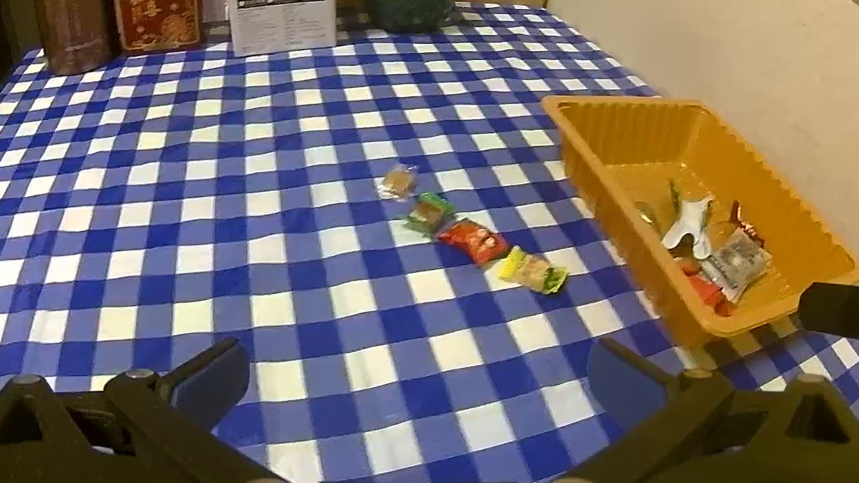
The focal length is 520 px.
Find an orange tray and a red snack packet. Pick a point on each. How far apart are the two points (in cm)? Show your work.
Orange tray: at (625, 147), depth: about 49.7 cm
Red snack packet: at (469, 236), depth: about 38.4 cm
Difference in the image plane: about 19.2 cm
Depth difference = 49.7 - 38.4 = 11.3 cm
Distance = sqrt(difference in the image plane^2 + depth difference^2) = sqrt(19.2^2 + 11.3^2) = 22.3 cm
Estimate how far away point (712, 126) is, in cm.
48.4
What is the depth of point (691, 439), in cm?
7.0
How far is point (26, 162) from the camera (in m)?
0.420
